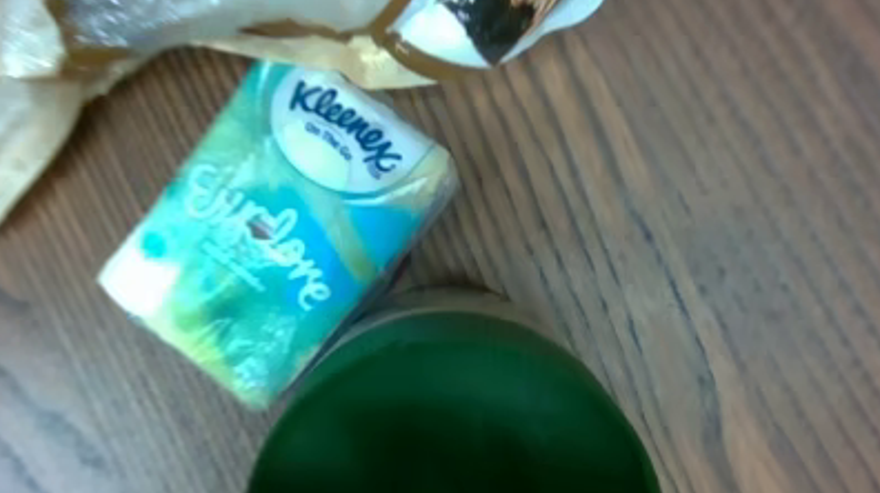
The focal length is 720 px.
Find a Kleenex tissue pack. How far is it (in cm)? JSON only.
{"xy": [310, 192], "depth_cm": 16.2}
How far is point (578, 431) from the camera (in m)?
0.107
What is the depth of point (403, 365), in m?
0.108
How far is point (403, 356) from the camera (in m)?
0.108
